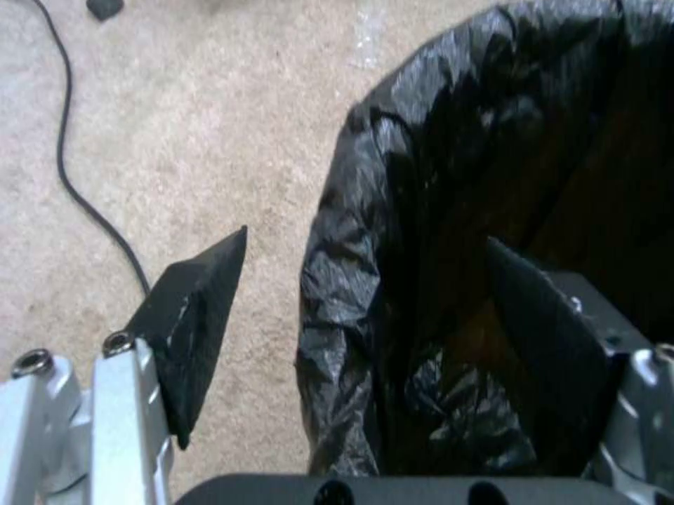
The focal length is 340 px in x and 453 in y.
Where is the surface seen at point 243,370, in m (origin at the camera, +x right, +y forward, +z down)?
(-0.099, 0.357, 0.094)

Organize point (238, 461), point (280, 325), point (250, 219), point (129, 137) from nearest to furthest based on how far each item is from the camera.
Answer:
1. point (238, 461)
2. point (280, 325)
3. point (250, 219)
4. point (129, 137)

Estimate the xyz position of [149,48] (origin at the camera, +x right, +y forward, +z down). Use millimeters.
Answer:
(-322, 577, -260)

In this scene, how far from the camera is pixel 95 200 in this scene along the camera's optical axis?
0.443 meters

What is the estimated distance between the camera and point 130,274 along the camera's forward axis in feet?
1.312

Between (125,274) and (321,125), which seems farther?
(321,125)

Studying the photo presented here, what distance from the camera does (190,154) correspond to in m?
0.478

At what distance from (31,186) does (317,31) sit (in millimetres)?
460

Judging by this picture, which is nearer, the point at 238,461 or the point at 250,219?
the point at 238,461

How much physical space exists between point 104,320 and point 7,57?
0.456 metres

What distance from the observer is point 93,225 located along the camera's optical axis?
0.428 meters

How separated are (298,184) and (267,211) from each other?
0.051 m

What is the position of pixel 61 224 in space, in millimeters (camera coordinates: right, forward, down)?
(-351, 428, -26)

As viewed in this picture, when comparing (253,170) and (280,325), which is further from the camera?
(253,170)

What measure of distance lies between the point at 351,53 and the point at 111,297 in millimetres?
444

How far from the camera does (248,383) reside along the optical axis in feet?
1.158

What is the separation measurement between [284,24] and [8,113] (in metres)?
0.440

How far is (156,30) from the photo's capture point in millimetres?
597

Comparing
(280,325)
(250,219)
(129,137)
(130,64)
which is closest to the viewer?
(280,325)

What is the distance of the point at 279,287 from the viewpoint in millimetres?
395

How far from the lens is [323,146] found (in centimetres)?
48.5

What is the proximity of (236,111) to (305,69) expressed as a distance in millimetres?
125

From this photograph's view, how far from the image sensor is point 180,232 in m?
0.425
